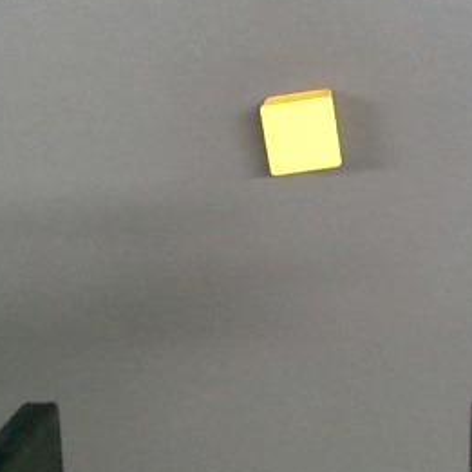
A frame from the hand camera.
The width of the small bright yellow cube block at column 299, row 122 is 5cm.
